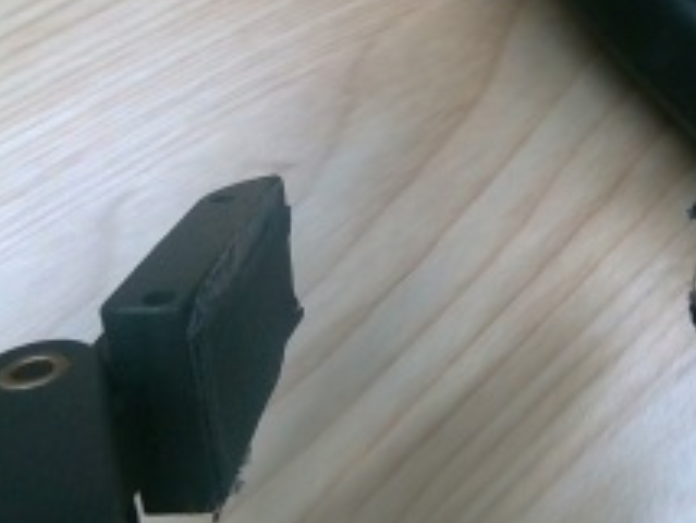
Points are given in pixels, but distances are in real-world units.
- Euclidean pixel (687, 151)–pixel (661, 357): 41 millimetres
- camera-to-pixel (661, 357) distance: 120 millimetres
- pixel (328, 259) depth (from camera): 129 millimetres
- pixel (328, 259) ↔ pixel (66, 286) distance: 45 millimetres
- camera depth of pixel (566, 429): 118 millimetres
